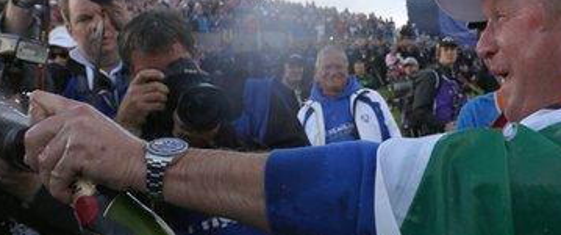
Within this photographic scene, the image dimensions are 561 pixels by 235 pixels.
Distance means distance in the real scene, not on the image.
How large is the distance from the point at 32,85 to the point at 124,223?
0.97 metres

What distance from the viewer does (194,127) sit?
2.46 metres

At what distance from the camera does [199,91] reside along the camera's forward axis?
2430 millimetres

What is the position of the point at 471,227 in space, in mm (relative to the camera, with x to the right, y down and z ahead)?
(348, 201, 1411)

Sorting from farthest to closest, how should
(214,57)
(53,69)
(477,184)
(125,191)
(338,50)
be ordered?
(214,57), (338,50), (53,69), (125,191), (477,184)

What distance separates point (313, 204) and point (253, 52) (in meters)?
25.9

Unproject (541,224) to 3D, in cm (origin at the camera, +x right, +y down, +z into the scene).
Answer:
(48, 20, 142)

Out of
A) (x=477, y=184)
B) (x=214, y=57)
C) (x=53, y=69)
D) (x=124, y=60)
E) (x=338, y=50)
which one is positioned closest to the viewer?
(x=477, y=184)

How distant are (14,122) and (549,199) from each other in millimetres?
1328

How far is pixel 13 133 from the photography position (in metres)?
1.87

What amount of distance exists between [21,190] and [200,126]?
24.0 inches

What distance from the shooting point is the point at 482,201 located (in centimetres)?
142

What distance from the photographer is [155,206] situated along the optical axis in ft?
8.04

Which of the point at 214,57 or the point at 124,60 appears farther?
the point at 214,57

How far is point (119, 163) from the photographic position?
1.62m

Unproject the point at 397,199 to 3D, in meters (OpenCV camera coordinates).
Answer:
(0.22, 0.16, 1.48)

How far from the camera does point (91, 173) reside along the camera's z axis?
1620mm

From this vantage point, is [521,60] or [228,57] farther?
[228,57]

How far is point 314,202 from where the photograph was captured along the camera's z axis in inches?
60.7

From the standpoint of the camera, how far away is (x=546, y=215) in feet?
4.67

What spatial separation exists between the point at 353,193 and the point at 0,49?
53.3 inches

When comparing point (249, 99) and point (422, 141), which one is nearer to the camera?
point (422, 141)

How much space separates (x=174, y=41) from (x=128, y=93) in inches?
11.9
